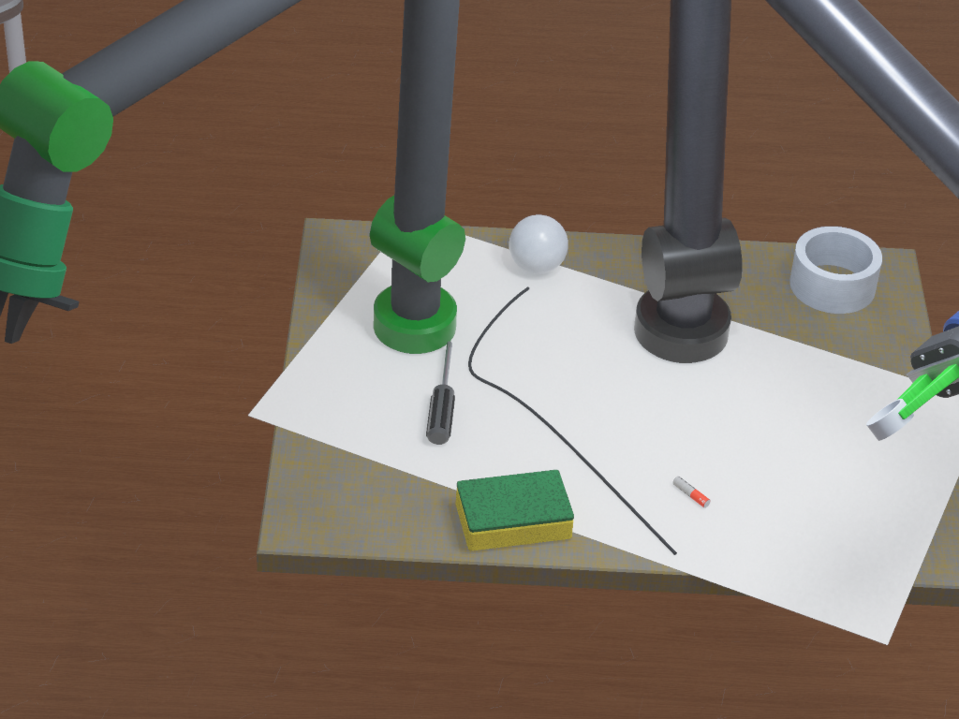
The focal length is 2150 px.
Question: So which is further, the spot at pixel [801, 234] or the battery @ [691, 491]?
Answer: Of the spot at pixel [801, 234] and the battery @ [691, 491], the one farther from the camera is the spot at pixel [801, 234].

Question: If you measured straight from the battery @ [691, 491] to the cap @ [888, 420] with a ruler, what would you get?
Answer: Between the battery @ [691, 491] and the cap @ [888, 420], the distance is 39 cm.

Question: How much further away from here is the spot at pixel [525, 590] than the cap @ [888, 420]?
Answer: Subtracting the depth of the cap @ [888, 420] from that of the spot at pixel [525, 590] gives 126 cm.

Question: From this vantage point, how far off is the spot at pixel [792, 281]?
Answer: In this image, the depth of the spot at pixel [792, 281] is roughly 243 cm.

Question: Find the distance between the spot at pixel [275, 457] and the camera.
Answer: Relative to the camera, the spot at pixel [275, 457] sits at a depth of 220 cm.

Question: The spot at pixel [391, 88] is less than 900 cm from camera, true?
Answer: yes

